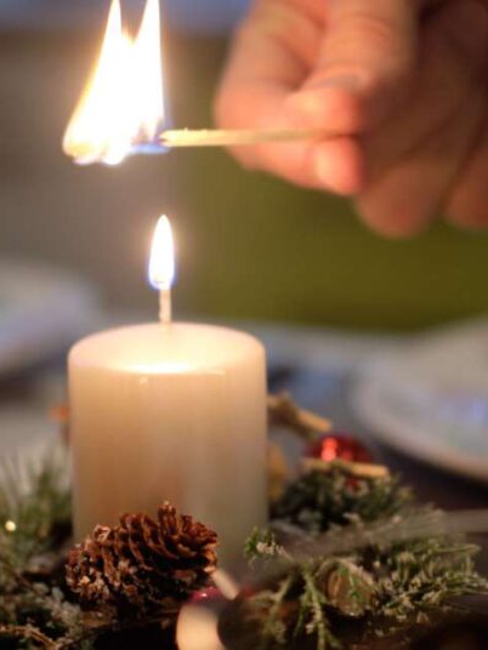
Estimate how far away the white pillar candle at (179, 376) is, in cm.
39.8
